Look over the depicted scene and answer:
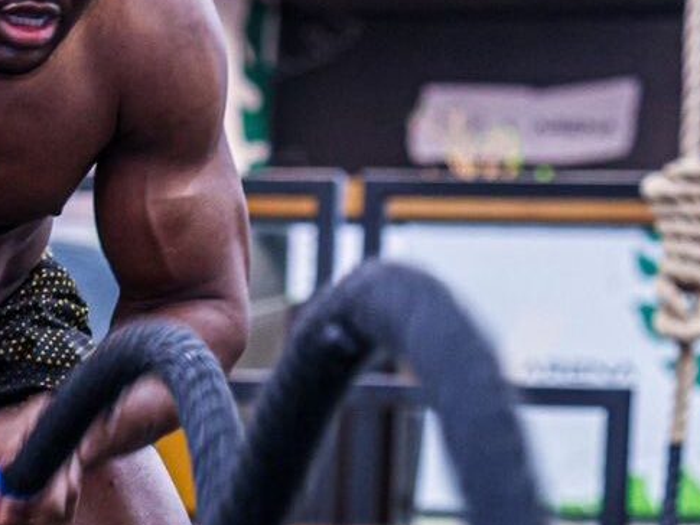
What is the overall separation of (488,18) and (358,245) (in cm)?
1163

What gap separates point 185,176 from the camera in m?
2.45

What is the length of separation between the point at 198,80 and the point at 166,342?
1053 millimetres

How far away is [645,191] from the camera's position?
361 cm

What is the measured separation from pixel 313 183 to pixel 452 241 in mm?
606

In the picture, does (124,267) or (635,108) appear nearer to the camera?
(124,267)

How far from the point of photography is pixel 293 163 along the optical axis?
1709 cm

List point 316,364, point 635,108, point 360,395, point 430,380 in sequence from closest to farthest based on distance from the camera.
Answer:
point 430,380 → point 316,364 → point 360,395 → point 635,108

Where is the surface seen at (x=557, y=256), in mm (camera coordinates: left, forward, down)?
(-465, 5485, -15)

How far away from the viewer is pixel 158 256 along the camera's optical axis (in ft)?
8.01

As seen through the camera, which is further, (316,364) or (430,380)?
(316,364)

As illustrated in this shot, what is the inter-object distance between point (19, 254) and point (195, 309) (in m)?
0.34

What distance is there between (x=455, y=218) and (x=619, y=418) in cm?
229

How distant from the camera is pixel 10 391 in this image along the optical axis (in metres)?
2.65

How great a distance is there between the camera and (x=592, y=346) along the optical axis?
18.2 feet

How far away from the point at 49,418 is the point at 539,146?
578 inches

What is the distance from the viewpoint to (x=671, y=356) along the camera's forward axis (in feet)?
18.0

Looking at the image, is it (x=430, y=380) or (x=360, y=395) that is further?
(x=360, y=395)

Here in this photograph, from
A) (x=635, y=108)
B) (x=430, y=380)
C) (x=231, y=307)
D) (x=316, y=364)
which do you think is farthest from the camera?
(x=635, y=108)

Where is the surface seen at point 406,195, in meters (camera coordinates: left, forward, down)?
(-0.12, 5.11, -0.14)

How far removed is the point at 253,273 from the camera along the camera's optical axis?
533cm

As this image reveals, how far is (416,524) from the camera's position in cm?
525

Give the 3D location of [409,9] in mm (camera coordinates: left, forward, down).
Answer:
(-415, 17031, -1778)
